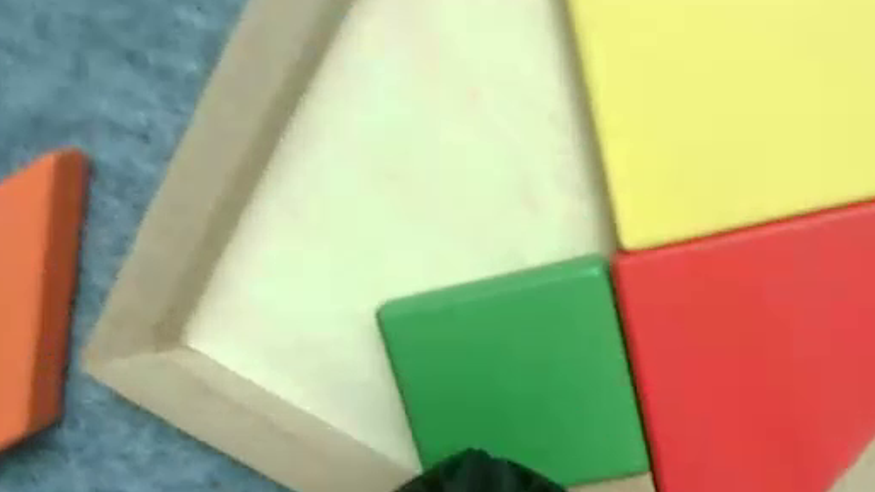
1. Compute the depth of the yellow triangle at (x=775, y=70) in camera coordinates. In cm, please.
10.3 centimeters
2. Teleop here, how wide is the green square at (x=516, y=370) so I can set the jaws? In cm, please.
3.5 centimeters
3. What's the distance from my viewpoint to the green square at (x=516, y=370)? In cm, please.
11.6 centimeters
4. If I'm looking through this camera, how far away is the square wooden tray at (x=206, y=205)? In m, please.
0.115 meters
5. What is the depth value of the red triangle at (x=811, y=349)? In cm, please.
11.2 centimeters
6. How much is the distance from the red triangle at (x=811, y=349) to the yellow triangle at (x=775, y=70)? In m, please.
0.040 meters
